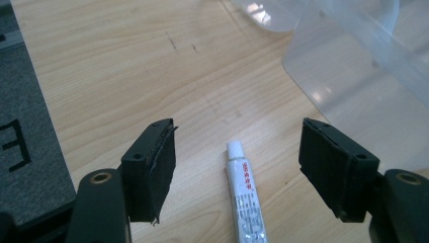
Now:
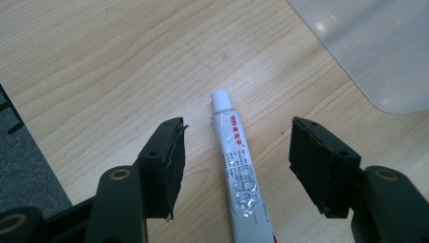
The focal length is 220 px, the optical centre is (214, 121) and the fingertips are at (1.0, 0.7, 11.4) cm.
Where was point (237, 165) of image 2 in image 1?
[246, 208]
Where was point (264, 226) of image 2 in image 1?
out of view
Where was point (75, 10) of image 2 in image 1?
[122, 69]
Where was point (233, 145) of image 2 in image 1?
[244, 189]
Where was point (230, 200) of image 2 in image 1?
[238, 241]
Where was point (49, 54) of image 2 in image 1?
[95, 100]
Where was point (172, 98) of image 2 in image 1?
[192, 145]
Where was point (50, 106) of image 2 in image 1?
[87, 142]
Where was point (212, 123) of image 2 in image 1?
[226, 168]
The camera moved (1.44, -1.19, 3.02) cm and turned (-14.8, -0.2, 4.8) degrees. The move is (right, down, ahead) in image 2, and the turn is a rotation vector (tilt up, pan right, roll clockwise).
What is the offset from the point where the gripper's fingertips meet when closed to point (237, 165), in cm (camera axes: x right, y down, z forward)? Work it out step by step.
Match in image 1: (246, 208)
Lens distortion: small
Without the rotation = (246, 208) rotated by (14.8, 0.2, -4.8) degrees = (249, 144)
Shift in y = 144 − 165 = -21 px
Pixels from centre = 144 − 121 = 23 px
Depth = (focal length × move down − pixels from centre × move ahead) ÷ shift = (220 × (-1.19) − 23 × 3.02) ÷ (-21) = (-261.8 − 69.46) ÷ (-21) = -331.26 ÷ (-21) = 15.8 cm
Right of the camera = (x − centre x) × depth ÷ focal length = (237 − 214) × 15.8 ÷ 220 = 1.7 cm
Down from the camera = (y − centre y) × depth ÷ focal length = (165 − 121) × 15.8 ÷ 220 = 3.2 cm
From the fingertips = (right, down, depth) − fingertips = (1.7, 3.2, 15.8) − (1.0, 0.7, 11.4) = (0.7, 2.5, 4.4) cm
Between the fingers? no
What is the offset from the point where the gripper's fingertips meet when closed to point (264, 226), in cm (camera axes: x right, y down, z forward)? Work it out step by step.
Match in image 1: out of view, so can't triangulate
Estimated depth ≈ 14.5 cm
Right of the camera = (x − centre x) × depth ÷ focal length = (264 − 214) × 14.5 ÷ 220 = 3.3 cm
Down from the camera = (y − centre y) × depth ÷ focal length = (226 − 121) × 14.5 ÷ 220 = 6.9 cm
From the fingertips = (right, down, depth) − fingertips = (3.3, 6.9, 14.5) − (1.0, 0.7, 11.4) = (2.3, 6.2, 3.1) cm
Between the fingers? no
